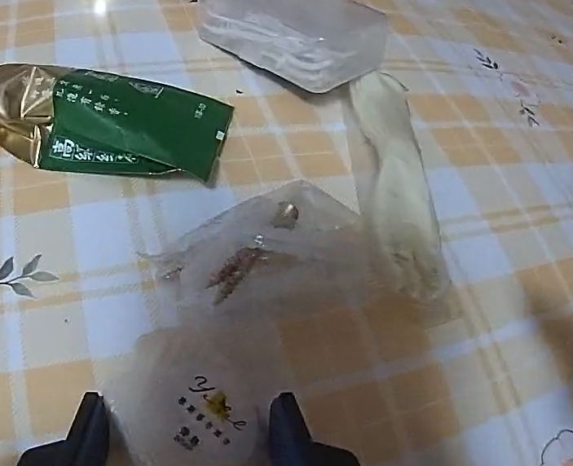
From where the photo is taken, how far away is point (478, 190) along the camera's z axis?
213 mm

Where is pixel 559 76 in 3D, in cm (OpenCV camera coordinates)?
(21.0, -11.9, 32.6)

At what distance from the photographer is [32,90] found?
158 millimetres

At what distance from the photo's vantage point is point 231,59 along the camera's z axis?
0.22 m

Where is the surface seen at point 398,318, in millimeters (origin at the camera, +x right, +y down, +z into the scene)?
(38, 27, 163)

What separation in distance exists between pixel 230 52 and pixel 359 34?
61mm

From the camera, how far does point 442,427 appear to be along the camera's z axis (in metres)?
0.14

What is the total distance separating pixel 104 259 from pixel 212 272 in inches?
1.44

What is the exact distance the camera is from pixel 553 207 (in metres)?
0.22

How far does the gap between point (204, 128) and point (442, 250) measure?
0.330 ft

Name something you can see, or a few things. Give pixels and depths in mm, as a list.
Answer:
- thin wrapper (189, 436): 109 mm

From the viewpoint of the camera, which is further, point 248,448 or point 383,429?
point 383,429

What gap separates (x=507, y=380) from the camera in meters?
0.16

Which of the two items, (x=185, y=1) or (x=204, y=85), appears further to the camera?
(x=185, y=1)

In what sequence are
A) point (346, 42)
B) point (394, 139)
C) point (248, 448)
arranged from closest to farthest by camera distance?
point (248, 448), point (394, 139), point (346, 42)

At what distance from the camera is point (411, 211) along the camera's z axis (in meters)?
0.17

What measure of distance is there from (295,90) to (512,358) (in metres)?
0.14

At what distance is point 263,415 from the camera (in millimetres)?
122
